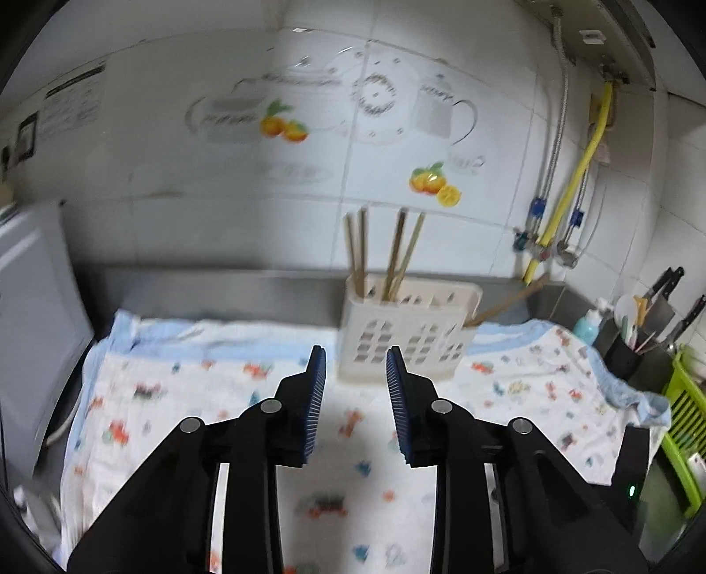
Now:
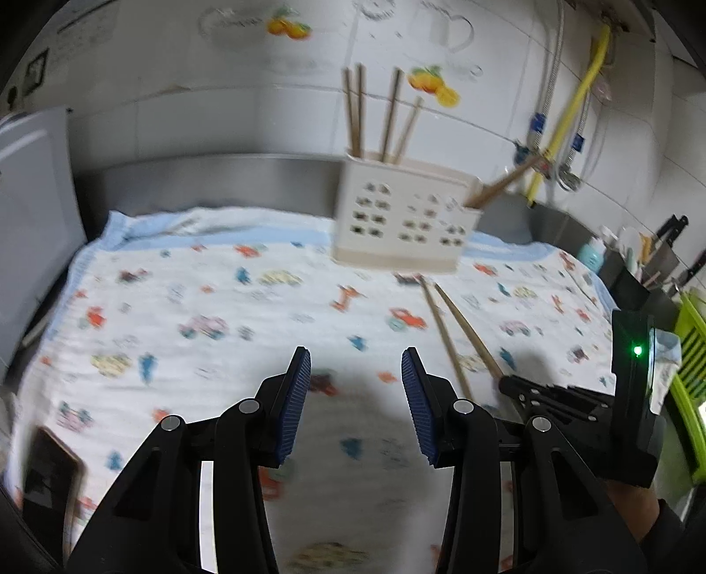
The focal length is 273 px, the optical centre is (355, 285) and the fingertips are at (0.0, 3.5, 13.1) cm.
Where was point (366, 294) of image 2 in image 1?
[370, 415]
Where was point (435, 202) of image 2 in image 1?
[435, 329]
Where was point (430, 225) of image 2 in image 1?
[430, 348]
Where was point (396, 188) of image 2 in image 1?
[397, 323]
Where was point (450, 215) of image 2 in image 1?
[449, 336]
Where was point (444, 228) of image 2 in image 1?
[444, 348]
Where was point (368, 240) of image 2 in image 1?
[371, 365]
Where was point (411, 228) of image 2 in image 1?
[412, 352]
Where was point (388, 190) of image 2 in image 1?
[389, 325]
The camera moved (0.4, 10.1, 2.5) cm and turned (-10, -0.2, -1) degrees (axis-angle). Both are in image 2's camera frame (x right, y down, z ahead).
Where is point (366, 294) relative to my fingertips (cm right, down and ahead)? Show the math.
Same point in image 1: (370, 415)
Lens distortion: too large to triangulate
Depth ~ 32.4 cm
Right of the camera = (x - centre x) * depth / focal length = (366 - 355) * 32.4 / 273 = 1.3 cm
Down from the camera = (y - centre y) * depth / focal length = (294 - 285) * 32.4 / 273 = 1.1 cm
From the fingertips = (right, down, depth) - fingertips = (1.3, 1.1, 32.4) - (0.0, 3.5, 13.1) = (1.3, -2.4, 19.3) cm
Would closing now pinch that exact spot? no
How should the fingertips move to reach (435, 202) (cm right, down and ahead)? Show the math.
Same point in image 1: (435, 329)
Lens distortion: too large to triangulate
Depth ~ 31.2 cm
Right of the camera ~ 9.8 cm
Down from the camera ~ -10.2 cm
From the fingertips = (right, down, depth) - fingertips = (9.8, -10.2, 31.2) - (0.0, 3.5, 13.1) = (9.8, -13.7, 18.1) cm
Would closing now pinch that exact spot? no
